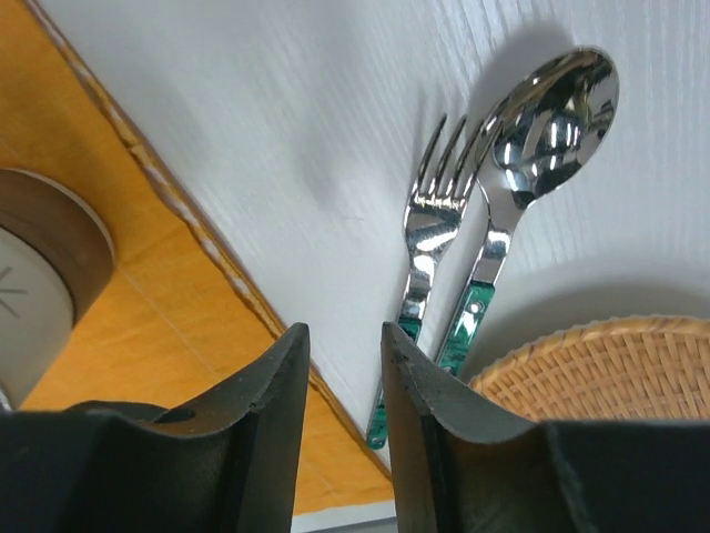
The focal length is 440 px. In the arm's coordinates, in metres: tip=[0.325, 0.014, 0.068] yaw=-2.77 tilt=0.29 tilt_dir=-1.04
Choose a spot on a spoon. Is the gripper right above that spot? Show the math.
Spoon: pixel (548, 127)
Where the gripper would land: (351, 248)
Error right in the picture ≈ 0.064 m
Error up in the picture ≈ 0.062 m
Picture right, in the arm's axes = (cos(yaw), sin(yaw)) = (cos(-2.77), sin(-2.77)) = (-0.932, -0.363)
Picture up, in the arm's axes = (-sin(yaw), cos(yaw)) = (0.363, -0.932)
Move = error right × picture right + error up × picture up = 0.064 × (-0.932, -0.363) + 0.062 × (0.363, -0.932) = (-0.037, -0.081) m
Target = tip + move = (0.325, 0.014) + (-0.037, -0.081) = (0.288, -0.067) m
Distance to move = √((-0.037)² + (-0.081)²) = 0.089 m
Lined up (within 0.02 m)? 0.089 ≥ 0.02, so no
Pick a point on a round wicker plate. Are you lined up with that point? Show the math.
Round wicker plate: pixel (622, 366)
Where the gripper would land: (351, 248)
Error right in the picture ≈ 0.139 m
Error up in the picture ≈ -0.059 m
Picture right, in the arm's axes = (cos(yaw), sin(yaw)) = (cos(-2.77), sin(-2.77)) = (-0.932, -0.363)
Picture up, in the arm's axes = (-sin(yaw), cos(yaw)) = (0.363, -0.932)
Move = error right × picture right + error up × picture up = 0.139 × (-0.932, -0.363) + (-0.059) × (0.363, -0.932) = (-0.151, 0.005) m
Target = tip + move = (0.325, 0.014) + (-0.151, 0.005) = (0.174, 0.019) m
Distance to move = √((-0.151)² + 0.005²) = 0.151 m
Lined up (within 0.02 m)? 0.151 ≥ 0.02, so no
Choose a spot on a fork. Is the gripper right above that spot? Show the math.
Fork: pixel (437, 202)
Where the gripper would land: (351, 248)
Error right in the picture ≈ 0.035 m
Error up in the picture ≈ 0.025 m
Picture right, in the arm's axes = (cos(yaw), sin(yaw)) = (cos(-2.77), sin(-2.77)) = (-0.932, -0.363)
Picture up, in the arm's axes = (-sin(yaw), cos(yaw)) = (0.363, -0.932)
Move = error right × picture right + error up × picture up = 0.035 × (-0.932, -0.363) + 0.025 × (0.363, -0.932) = (-0.024, -0.036) m
Target = tip + move = (0.325, 0.014) + (-0.024, -0.036) = (0.301, -0.022) m
Distance to move = √((-0.024)² + (-0.036)²) = 0.043 m
Lined up (within 0.02 m)? 0.043 ≥ 0.02, so no
